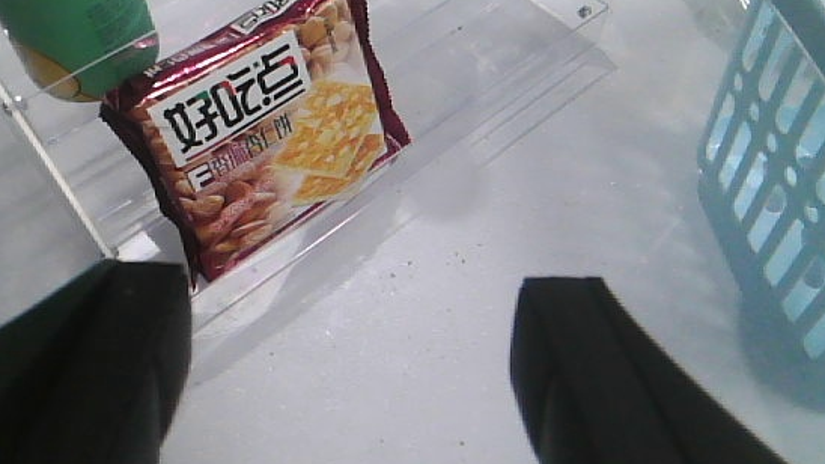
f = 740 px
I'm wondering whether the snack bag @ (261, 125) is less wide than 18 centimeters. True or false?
True

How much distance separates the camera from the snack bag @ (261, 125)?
Somewhere near 0.364 meters.

